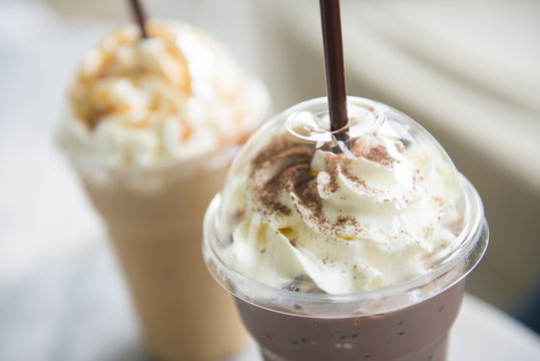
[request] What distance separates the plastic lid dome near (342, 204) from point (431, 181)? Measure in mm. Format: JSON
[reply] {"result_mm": 36}
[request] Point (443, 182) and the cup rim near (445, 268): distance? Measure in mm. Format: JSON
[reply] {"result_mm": 35}
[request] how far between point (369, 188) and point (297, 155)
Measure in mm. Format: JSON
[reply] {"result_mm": 31}
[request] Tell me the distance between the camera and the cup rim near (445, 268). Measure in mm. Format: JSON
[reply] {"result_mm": 299}
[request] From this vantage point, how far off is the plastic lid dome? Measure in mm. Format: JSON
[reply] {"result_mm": 302}
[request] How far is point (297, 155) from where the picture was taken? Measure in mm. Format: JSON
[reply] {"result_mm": 316}
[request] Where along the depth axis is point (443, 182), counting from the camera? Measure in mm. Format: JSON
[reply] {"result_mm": 317}
